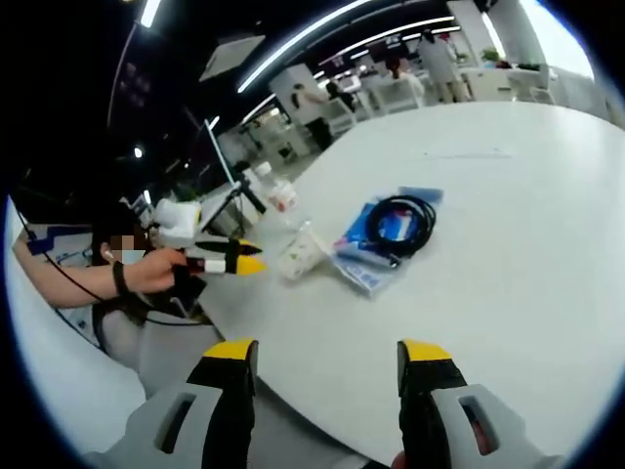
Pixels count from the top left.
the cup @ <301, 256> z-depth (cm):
33.3
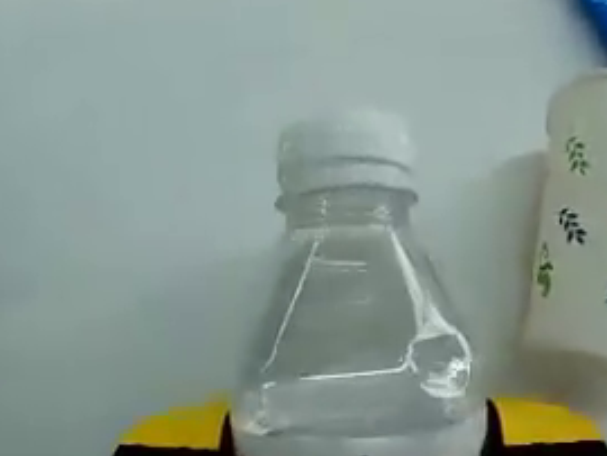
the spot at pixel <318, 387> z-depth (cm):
8.4
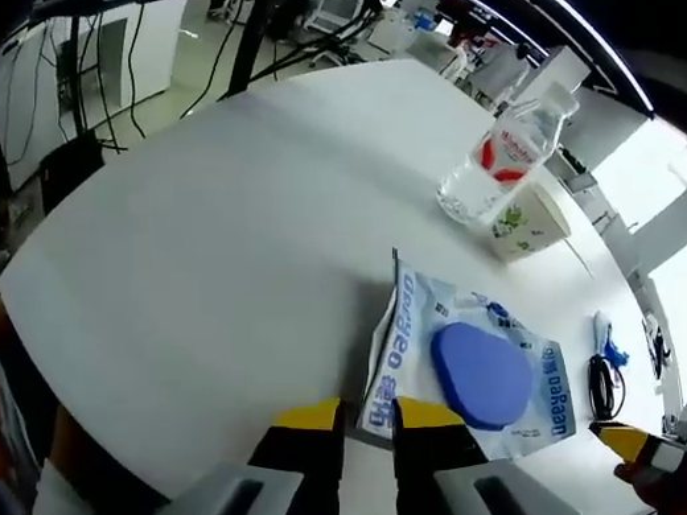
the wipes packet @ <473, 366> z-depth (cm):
15.4
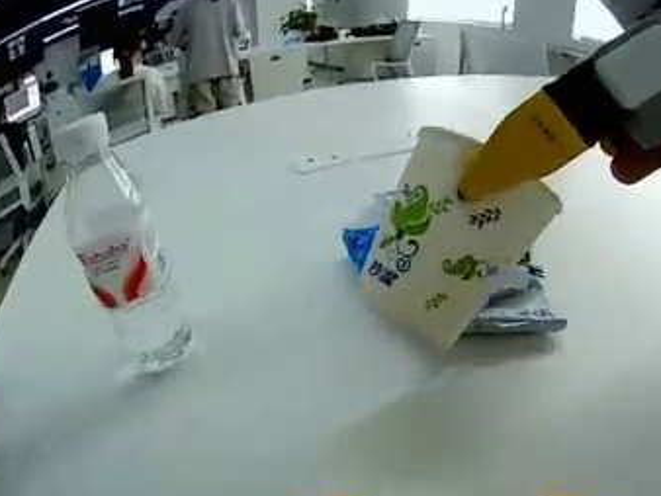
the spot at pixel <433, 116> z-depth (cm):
75.1
